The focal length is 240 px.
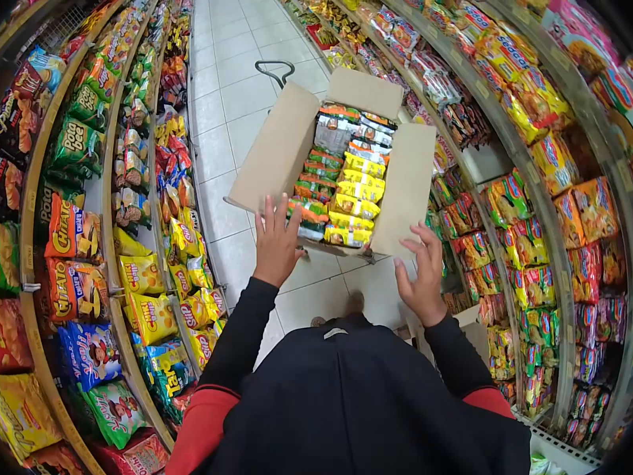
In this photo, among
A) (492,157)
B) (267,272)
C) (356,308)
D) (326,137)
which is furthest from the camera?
(356,308)

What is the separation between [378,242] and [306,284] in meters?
0.90

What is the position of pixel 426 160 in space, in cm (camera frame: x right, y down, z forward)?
(24.4, -16.9, 47.9)

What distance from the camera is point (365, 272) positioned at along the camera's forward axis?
1.31 meters

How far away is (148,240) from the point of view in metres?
0.85

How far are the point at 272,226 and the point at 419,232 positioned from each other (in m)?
0.25

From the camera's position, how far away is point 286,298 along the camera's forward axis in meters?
1.34

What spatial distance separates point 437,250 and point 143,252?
3.252 feet

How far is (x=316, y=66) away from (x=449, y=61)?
62.07 inches

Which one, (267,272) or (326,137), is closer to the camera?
(267,272)

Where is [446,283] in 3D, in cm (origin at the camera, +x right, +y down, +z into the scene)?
(65.6, 23.2, 108.8)

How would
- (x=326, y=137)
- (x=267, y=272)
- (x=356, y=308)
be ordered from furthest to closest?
(x=356, y=308), (x=326, y=137), (x=267, y=272)

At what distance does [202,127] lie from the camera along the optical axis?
1.57 meters

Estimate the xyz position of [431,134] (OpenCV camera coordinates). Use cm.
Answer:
(26.7, -23.7, 48.2)

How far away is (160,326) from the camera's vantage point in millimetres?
652

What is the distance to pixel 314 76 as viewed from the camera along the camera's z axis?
1.74m

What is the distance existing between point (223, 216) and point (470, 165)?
4.475ft

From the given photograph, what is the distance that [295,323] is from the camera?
1.29 metres

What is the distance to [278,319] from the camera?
4.350 ft

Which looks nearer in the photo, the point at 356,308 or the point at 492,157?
the point at 492,157

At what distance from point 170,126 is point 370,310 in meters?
1.69

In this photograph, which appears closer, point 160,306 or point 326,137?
point 326,137

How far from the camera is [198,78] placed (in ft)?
5.74
